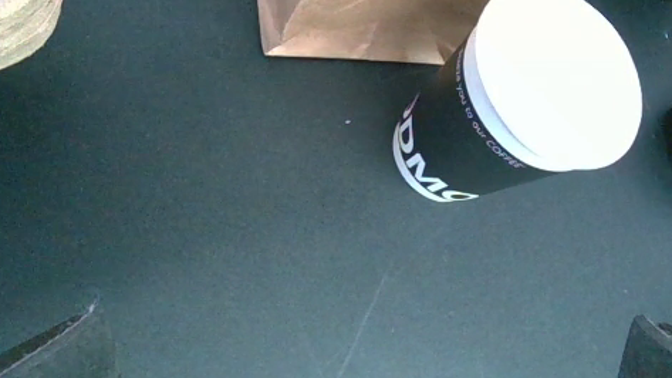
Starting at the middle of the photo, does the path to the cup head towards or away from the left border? away from
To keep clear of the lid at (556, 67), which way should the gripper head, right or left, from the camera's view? left
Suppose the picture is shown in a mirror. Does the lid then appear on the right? no
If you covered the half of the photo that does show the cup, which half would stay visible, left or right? left
